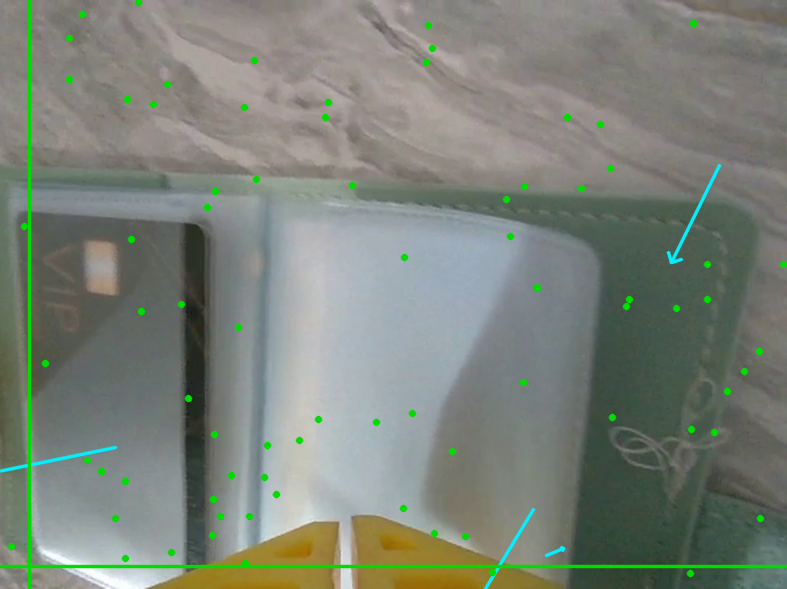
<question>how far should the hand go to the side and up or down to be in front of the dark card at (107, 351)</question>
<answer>2.3 in left; 0.5 in up</answer>
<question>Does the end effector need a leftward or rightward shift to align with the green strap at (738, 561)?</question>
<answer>right</answer>
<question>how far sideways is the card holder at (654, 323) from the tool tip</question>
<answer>1.8 in right</answer>
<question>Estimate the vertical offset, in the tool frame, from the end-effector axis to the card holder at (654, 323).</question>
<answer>1.5 in up</answer>
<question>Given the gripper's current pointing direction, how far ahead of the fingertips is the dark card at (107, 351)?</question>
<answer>about 2.0 in</answer>
